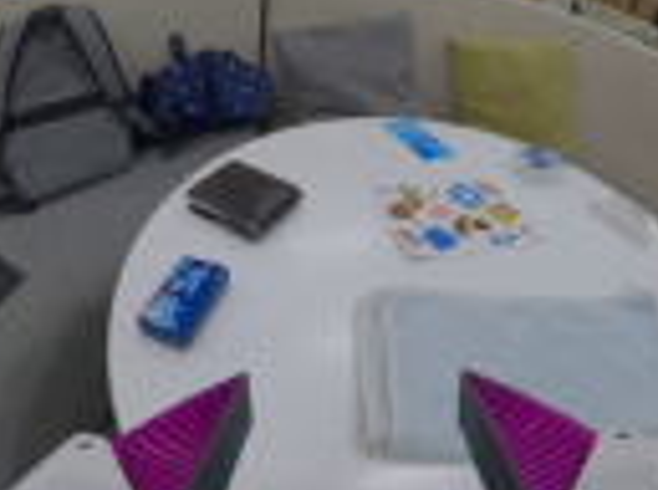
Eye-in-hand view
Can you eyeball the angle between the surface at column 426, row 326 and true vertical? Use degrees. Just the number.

86

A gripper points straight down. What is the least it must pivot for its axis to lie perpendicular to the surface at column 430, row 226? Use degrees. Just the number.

1

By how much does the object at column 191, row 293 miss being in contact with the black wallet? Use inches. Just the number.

2.7

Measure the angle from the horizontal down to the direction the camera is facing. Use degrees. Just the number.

40

